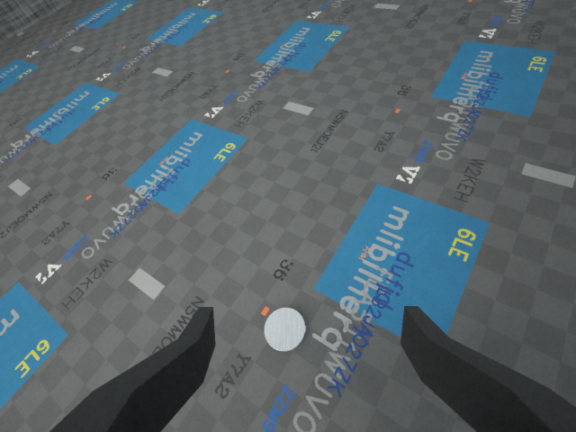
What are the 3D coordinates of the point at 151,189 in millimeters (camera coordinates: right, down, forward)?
(-105, -20, 237)

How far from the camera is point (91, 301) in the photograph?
19.1cm

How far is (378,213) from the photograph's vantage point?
0.19 metres

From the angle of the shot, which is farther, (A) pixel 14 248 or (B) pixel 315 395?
(A) pixel 14 248

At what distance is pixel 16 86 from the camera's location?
38.2cm

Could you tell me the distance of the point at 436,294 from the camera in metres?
0.16

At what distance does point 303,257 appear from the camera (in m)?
0.18

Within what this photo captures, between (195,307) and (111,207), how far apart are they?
116 mm

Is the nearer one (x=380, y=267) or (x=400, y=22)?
(x=380, y=267)

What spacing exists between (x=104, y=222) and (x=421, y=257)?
0.709 feet

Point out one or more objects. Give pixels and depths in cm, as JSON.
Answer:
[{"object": "coin", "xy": [284, 329], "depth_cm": 15.8}]

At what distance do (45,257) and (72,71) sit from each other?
0.28 meters

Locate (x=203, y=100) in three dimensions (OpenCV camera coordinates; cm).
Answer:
(-8.0, -10.9, 29.1)

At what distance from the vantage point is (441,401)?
0.13 m

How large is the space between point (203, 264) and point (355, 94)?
18.2 centimetres

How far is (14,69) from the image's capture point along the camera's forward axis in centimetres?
41.2

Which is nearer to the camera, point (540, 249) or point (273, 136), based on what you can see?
point (540, 249)

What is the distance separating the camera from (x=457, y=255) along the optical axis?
166 mm
